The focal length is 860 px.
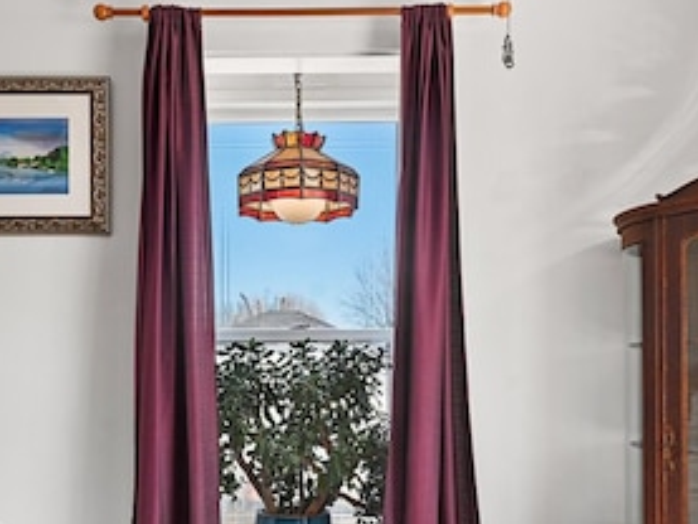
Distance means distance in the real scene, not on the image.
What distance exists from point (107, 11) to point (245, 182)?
708 mm

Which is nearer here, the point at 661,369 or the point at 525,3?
the point at 661,369

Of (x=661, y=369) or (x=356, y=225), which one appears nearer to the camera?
(x=661, y=369)

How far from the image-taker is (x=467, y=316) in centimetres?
282

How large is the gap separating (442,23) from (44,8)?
1284 millimetres

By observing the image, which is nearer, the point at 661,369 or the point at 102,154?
the point at 661,369

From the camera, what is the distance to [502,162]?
114 inches

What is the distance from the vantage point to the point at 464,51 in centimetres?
291

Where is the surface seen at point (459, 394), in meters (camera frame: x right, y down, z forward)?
(0.34, 0.41, 2.63)

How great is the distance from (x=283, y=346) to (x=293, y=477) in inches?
20.1

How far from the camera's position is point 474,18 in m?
2.92

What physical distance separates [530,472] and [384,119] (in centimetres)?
136

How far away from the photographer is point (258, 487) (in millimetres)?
2810

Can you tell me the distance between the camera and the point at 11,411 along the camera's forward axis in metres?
2.73

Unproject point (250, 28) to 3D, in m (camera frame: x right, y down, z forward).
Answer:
(-0.32, -0.74, 2.89)

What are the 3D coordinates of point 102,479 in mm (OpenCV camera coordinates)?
(-809, 713, 2711)

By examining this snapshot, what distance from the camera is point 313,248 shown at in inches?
125

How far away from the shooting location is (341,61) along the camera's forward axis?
2931mm

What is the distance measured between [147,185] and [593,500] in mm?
1734

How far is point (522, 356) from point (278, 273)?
932mm

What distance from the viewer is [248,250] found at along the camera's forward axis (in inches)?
125
